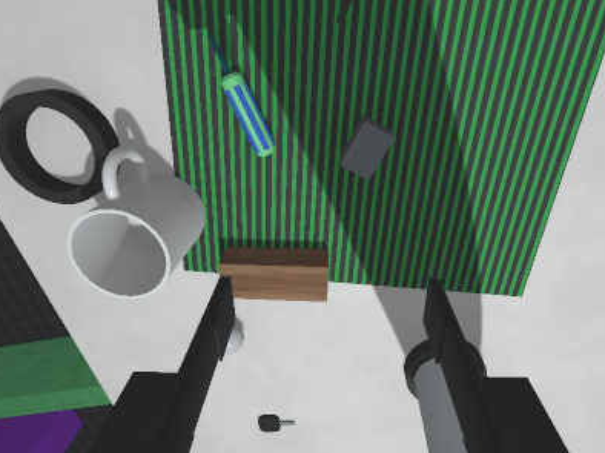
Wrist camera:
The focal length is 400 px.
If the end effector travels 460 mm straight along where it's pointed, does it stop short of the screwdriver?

no

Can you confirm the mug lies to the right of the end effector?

no

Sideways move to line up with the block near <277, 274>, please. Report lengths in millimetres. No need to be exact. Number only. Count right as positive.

-49

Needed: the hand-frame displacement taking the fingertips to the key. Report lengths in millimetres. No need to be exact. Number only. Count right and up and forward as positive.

(-71, -354, 206)

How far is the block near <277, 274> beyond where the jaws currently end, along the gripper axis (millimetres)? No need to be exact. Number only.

180

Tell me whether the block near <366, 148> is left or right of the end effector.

right

